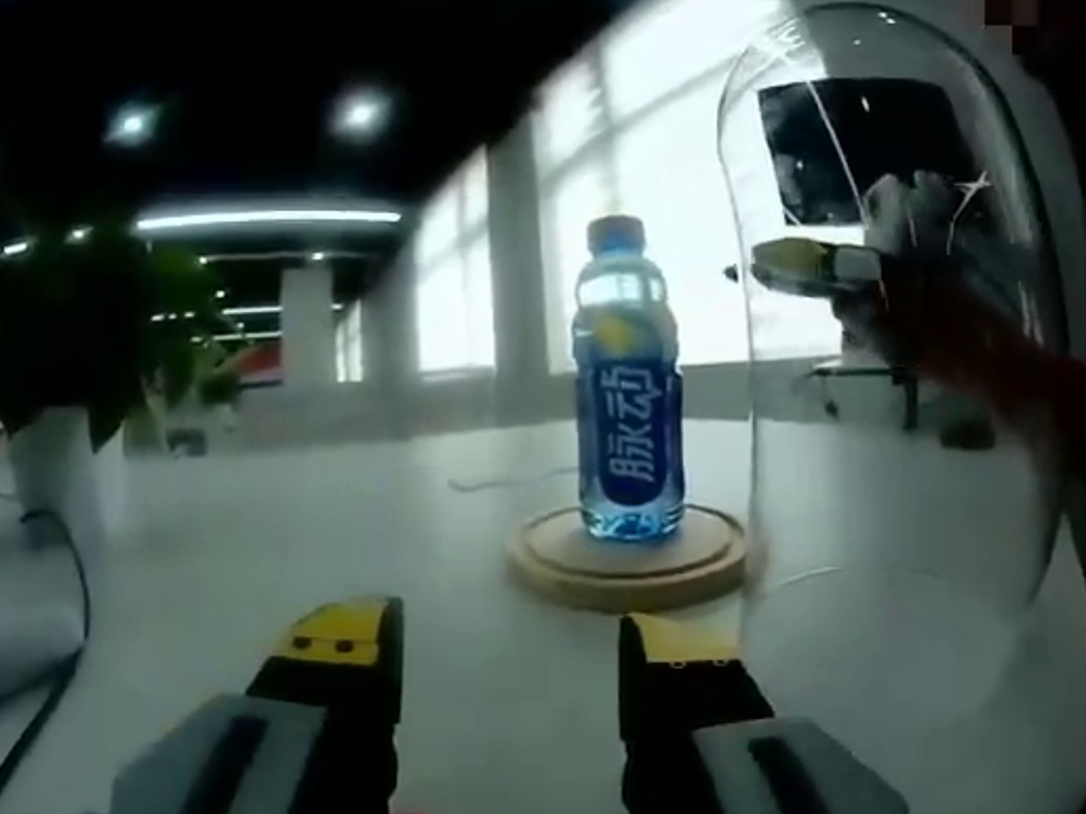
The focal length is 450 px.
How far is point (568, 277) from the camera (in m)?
2.433
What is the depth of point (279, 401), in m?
1.018
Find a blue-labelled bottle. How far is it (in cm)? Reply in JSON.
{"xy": [625, 332], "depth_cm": 25.6}
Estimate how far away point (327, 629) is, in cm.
8.8
